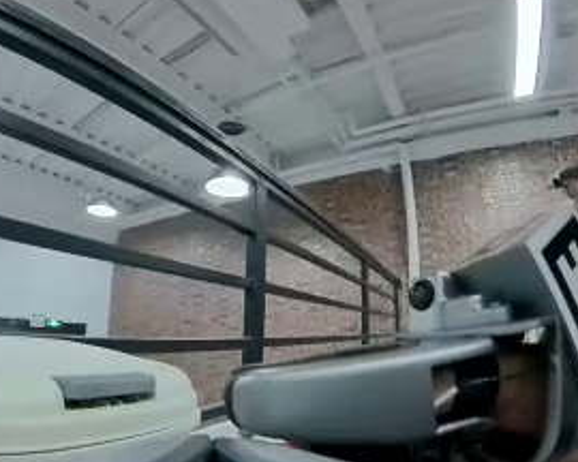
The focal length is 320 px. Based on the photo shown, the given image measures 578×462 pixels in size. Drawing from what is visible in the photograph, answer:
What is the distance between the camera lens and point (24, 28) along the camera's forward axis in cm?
47.1

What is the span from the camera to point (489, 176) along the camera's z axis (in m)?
4.084

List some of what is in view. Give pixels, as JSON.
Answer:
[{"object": "bin", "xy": [41, 405]}]

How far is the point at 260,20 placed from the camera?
2.679m

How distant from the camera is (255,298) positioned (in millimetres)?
1120

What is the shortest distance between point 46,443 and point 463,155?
4.969m

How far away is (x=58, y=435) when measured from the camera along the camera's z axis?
13.1 centimetres

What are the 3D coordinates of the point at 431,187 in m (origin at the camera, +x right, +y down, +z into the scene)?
(1.904, -0.601, 4.360)

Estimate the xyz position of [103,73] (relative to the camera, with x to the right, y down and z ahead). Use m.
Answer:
(-0.409, -0.384, 0.646)

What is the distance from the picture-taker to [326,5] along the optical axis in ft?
9.592

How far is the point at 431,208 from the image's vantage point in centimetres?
428.9

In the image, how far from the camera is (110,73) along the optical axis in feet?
2.157
